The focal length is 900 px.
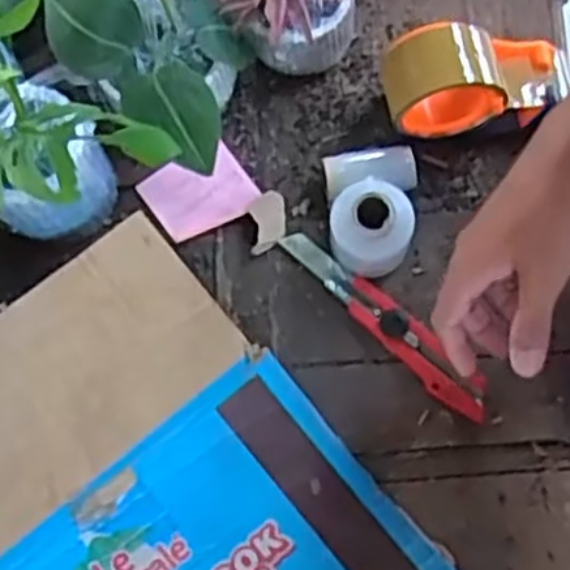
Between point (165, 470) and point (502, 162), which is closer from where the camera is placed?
point (165, 470)

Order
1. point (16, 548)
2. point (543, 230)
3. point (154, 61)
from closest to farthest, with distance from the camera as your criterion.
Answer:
point (543, 230)
point (16, 548)
point (154, 61)

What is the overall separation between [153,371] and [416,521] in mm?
210

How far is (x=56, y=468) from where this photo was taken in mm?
616

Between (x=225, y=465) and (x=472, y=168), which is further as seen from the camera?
(x=472, y=168)

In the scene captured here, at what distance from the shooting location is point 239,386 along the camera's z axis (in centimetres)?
63.2

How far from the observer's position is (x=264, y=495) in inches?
24.72

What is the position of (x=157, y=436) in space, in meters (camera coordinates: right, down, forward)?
(-0.086, 0.102, 0.623)

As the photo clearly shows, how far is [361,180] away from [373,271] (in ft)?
0.23

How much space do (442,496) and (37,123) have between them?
14.42 inches

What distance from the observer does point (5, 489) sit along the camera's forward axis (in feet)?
2.00

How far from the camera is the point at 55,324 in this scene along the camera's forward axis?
0.64 m

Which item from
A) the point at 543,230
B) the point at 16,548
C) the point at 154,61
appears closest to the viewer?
the point at 543,230

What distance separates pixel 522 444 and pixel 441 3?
37.0 centimetres

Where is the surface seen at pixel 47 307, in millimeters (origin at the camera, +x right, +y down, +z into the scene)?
(-165, 15, 645)

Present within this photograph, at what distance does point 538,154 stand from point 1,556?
1.375ft

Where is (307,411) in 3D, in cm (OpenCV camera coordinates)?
(1.6, 8.8, 63.8)

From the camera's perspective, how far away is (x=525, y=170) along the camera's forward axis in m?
0.51

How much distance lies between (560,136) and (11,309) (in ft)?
1.28

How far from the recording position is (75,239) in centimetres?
69.6

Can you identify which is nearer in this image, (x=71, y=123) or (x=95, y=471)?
(x=71, y=123)

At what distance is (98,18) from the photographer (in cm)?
61.6

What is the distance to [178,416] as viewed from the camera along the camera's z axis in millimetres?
627
